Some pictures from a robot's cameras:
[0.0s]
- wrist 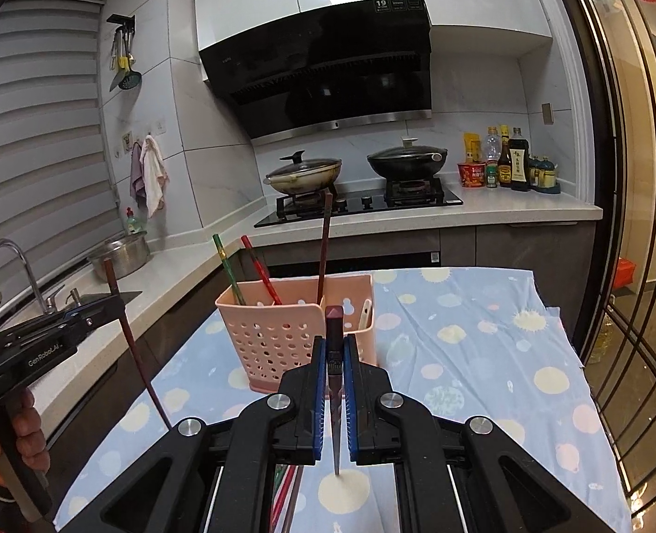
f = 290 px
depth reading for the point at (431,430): 6.2 cm
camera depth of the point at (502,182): 106.2 cm
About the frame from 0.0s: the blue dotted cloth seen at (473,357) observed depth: 35.7 cm
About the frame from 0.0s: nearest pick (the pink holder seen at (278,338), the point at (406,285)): the pink holder seen at (278,338)
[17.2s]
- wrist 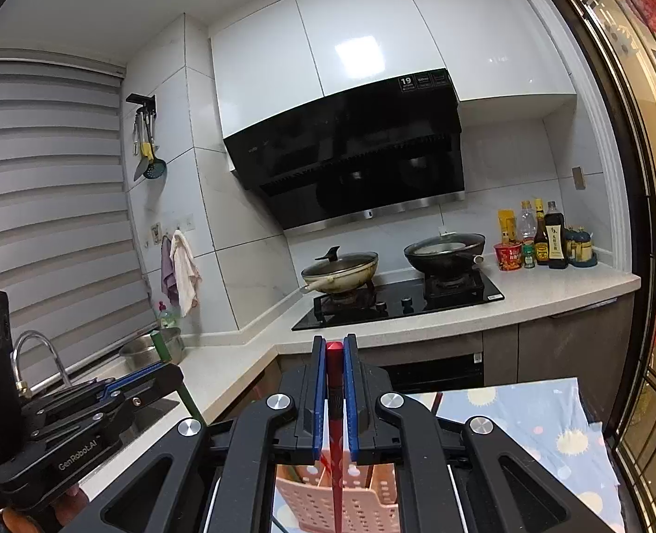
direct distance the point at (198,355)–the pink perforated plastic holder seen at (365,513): 92.2 cm
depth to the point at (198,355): 99.0 cm
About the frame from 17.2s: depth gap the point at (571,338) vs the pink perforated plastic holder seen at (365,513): 41.3 cm
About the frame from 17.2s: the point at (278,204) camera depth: 133.3 cm
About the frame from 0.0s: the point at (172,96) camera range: 80.9 cm
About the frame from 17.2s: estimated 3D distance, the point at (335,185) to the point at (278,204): 29.1 cm
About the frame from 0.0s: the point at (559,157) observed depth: 86.2 cm
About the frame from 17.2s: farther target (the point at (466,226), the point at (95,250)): the point at (466,226)
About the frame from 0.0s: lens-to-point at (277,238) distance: 95.0 cm
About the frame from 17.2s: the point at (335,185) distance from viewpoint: 123.8 cm
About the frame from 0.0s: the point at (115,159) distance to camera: 95.5 cm
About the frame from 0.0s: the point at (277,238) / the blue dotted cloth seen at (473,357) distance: 73.5 cm
